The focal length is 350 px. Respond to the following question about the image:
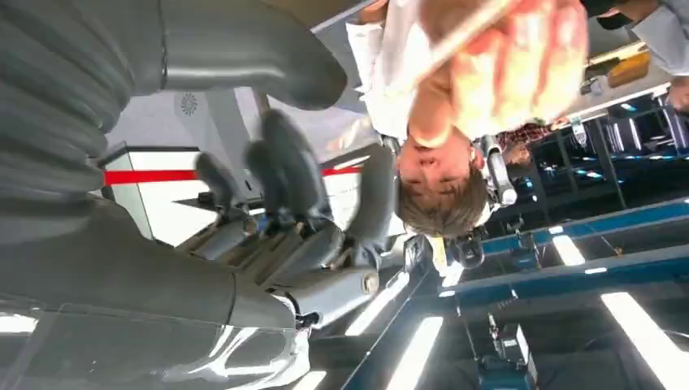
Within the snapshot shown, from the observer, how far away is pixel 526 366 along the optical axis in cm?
181.0

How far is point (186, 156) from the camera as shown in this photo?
10.997 feet

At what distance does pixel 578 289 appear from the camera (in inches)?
128.88

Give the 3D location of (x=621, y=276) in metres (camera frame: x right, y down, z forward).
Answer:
(2.504, 0.715, 3.144)

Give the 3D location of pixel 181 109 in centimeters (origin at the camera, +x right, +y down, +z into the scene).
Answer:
(-68.4, -37.0, 146.4)

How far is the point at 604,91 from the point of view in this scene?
224.6 cm

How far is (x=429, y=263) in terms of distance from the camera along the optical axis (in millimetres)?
4914

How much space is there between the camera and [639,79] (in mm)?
2209

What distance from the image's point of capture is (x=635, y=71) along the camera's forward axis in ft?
7.036

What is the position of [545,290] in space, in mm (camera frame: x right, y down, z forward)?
(1955, 906, 3402)

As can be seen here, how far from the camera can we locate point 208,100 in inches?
55.14

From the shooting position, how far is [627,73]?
215.7 centimetres
